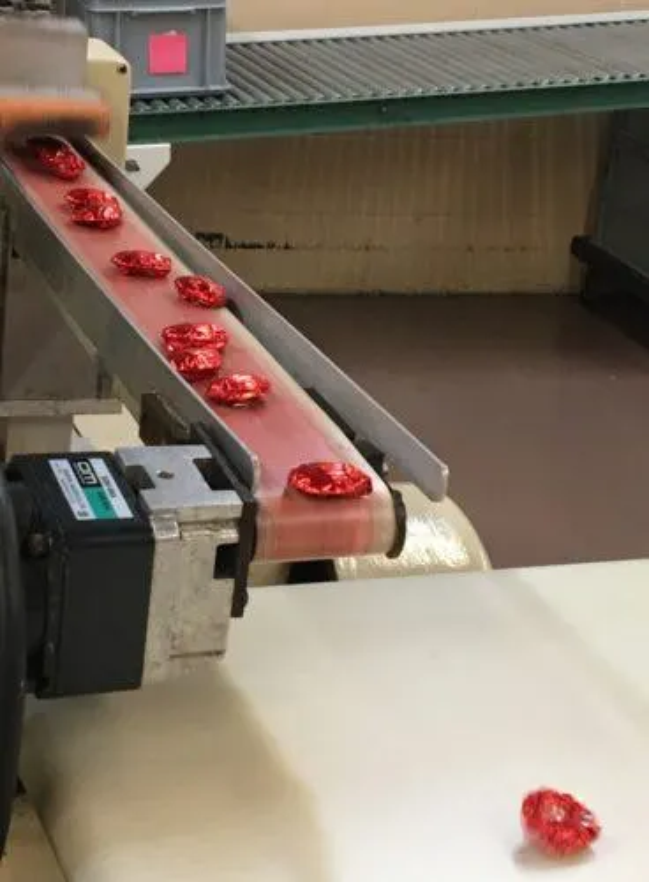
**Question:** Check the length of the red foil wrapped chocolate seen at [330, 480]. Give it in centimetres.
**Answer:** 3.8

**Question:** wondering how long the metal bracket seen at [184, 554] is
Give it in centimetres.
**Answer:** 9.8

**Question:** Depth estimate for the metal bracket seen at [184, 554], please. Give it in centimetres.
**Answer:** 97.5

